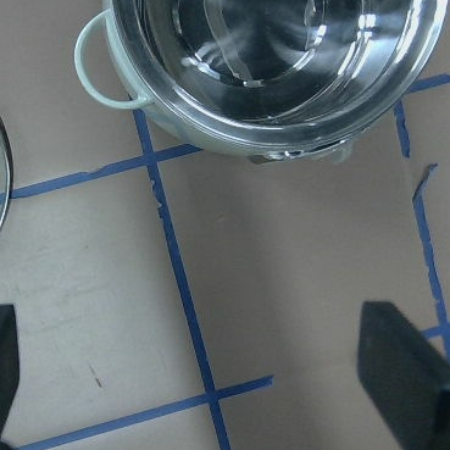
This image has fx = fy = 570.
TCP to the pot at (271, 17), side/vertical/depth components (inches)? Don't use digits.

Three inches right, four inches up, fourteen inches forward.

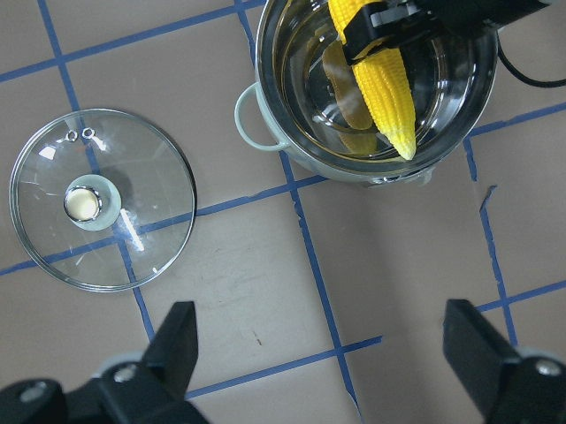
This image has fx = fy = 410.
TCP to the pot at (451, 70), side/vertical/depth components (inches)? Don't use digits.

Six inches right, five inches up, thirteen inches forward.

